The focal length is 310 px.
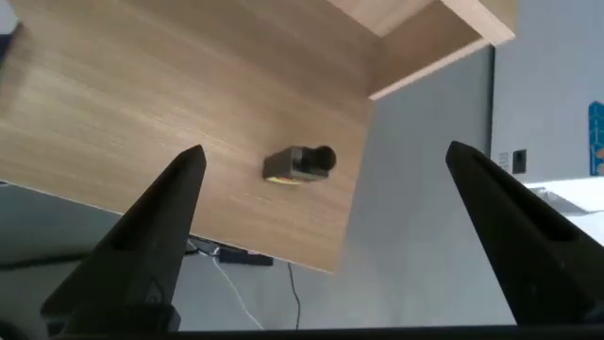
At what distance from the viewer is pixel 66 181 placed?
1.187 ft

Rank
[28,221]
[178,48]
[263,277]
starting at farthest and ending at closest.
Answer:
[263,277], [28,221], [178,48]

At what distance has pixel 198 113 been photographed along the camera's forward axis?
449 millimetres

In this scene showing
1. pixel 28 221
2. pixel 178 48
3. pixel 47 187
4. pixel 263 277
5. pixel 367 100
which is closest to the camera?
pixel 47 187

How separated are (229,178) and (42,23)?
0.29 meters

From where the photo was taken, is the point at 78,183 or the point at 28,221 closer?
the point at 78,183

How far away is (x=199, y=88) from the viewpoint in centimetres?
45.5

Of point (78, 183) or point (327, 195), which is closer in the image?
point (78, 183)

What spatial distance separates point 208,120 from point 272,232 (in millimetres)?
196

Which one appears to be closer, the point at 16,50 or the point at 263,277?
the point at 16,50

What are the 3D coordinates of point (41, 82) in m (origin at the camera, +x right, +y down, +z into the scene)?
(-0.308, -0.103, 0.362)

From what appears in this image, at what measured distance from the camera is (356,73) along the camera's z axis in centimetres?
61.3

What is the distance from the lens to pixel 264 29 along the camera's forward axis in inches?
20.55

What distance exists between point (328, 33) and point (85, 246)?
0.95 meters

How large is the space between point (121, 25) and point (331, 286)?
3.928 ft

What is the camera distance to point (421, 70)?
518 mm

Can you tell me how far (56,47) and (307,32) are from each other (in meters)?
0.38

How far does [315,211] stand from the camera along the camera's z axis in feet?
1.71

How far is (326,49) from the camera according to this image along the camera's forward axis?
58.2cm

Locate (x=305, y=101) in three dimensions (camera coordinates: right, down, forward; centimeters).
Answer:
(0.8, -11.9, 54.4)

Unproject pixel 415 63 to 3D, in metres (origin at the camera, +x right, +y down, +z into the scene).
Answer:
(0.200, -0.183, 0.533)

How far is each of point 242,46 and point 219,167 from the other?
20.2 cm

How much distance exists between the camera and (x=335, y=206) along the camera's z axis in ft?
1.78
